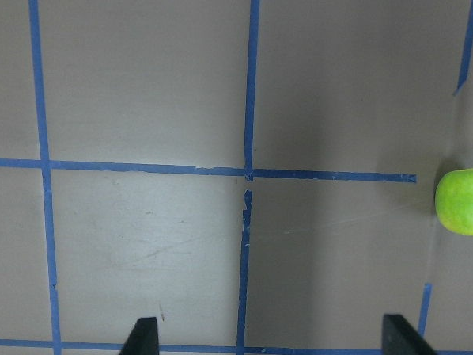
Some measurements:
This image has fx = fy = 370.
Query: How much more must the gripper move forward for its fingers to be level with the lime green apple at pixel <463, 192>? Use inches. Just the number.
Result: 10.0
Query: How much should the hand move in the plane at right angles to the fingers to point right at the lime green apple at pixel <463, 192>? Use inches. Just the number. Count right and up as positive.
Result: [9.2, 1.1]
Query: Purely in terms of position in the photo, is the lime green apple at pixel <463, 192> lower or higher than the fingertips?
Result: higher
